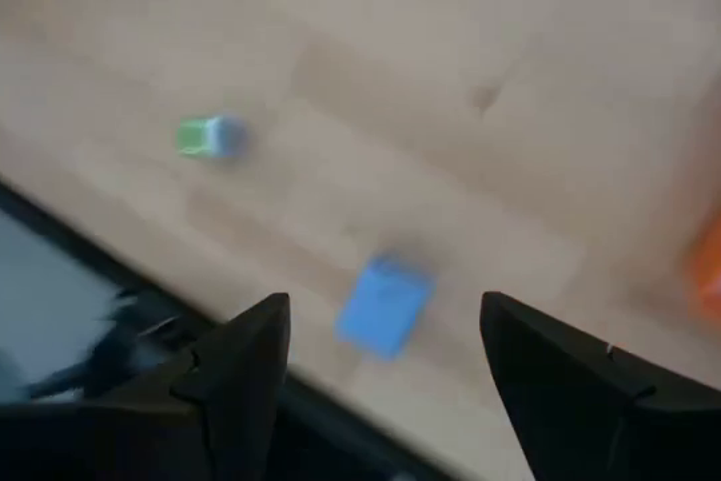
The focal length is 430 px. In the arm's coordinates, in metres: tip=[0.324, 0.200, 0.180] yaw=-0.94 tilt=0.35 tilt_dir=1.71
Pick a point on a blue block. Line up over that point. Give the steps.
Blue block: at (391, 294)
Where the gripper would land: (455, 214)
Gap right in the image ≈ -0.035 m
Gap up in the image ≈ -0.050 m
Image right, in the arm's axes = (cos(yaw), sin(yaw)) = (cos(-0.94), sin(-0.94)) = (0.590, -0.808)
Image up, in the arm's axes = (-sin(yaw), cos(yaw)) = (0.808, 0.590)
Move = gap right × image right + gap up × image up = -0.035 × (0.590, -0.808) + (-0.050) × (0.808, 0.590) = (-0.061, -0.001) m
New position = tip + move = (0.324, 0.200) + (-0.061, -0.001) = (0.263, 0.199) m
Length of the move = √((-0.061)² + (-0.001)²) = 0.061 m
Lined up to begin with (within 0.02 m)? 0.061 ≥ 0.02, so no
